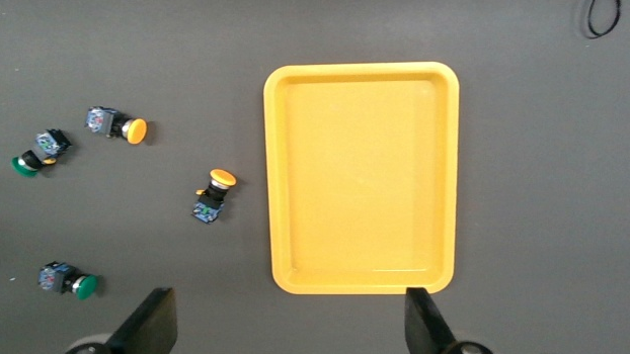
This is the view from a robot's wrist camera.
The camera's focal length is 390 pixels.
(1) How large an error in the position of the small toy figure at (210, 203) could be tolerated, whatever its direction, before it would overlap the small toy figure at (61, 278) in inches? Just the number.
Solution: 7.8
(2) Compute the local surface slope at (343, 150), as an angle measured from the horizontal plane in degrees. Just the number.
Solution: 1
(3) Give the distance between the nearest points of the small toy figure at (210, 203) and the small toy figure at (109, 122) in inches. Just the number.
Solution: 4.3
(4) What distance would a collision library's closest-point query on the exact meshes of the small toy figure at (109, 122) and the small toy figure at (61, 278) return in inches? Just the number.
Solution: 8.7
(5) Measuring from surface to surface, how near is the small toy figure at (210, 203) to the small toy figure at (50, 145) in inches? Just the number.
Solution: 7.9
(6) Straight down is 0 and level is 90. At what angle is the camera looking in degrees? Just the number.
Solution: 11
